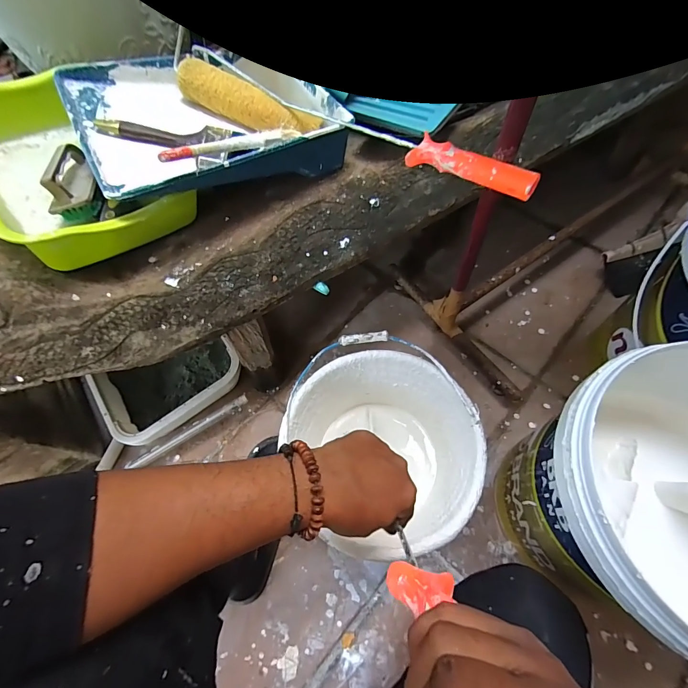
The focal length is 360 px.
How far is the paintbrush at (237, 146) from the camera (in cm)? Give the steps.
Edge pixels: (158, 157), (301, 133)
True span across the view ≈ 19.1 cm
Apparent span = sqrt((301 - 158)^2 + (157 - 133)^2) = 145 px
Distance = focal length * true span / apparent span = 360 * 19.1 / 145 = 47.4 cm
